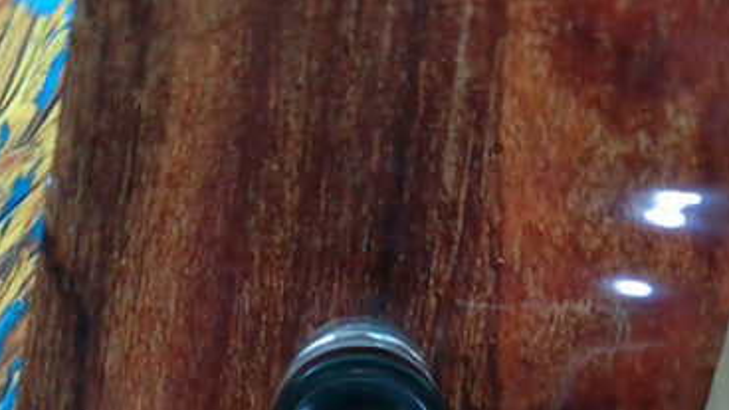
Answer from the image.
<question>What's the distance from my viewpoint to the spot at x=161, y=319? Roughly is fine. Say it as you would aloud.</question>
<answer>Forty centimetres</answer>
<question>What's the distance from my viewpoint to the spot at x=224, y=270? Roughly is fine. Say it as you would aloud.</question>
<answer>Forty centimetres</answer>
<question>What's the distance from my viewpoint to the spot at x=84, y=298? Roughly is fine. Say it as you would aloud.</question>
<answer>Forty centimetres</answer>
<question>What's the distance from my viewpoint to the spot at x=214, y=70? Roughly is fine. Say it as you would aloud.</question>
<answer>Forty centimetres</answer>
